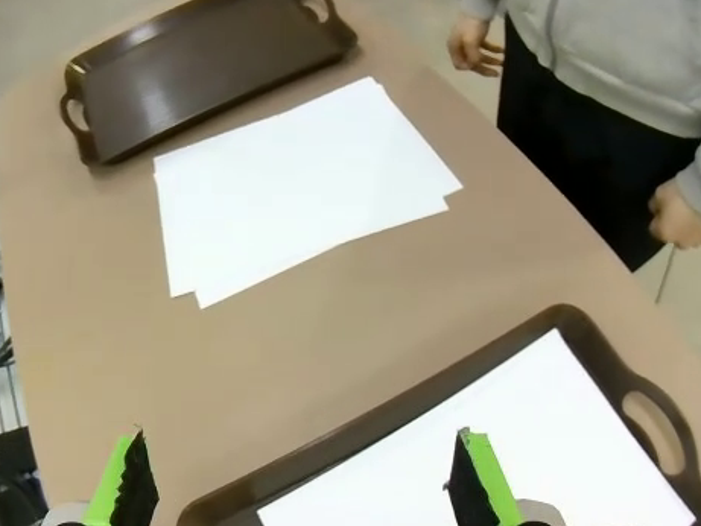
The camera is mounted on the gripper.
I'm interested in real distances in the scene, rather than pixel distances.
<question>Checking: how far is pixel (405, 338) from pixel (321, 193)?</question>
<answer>About 0.189 meters</answer>
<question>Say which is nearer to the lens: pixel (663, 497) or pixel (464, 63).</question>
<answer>Pixel (663, 497)</answer>
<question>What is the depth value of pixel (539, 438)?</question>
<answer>About 0.420 meters</answer>
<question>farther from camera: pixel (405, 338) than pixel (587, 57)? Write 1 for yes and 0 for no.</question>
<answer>0</answer>
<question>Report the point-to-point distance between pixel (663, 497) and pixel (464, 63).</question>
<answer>About 0.688 meters</answer>
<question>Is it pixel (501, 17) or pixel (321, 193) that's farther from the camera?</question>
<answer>Pixel (501, 17)</answer>
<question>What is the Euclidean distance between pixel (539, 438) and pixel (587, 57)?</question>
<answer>About 0.423 meters</answer>
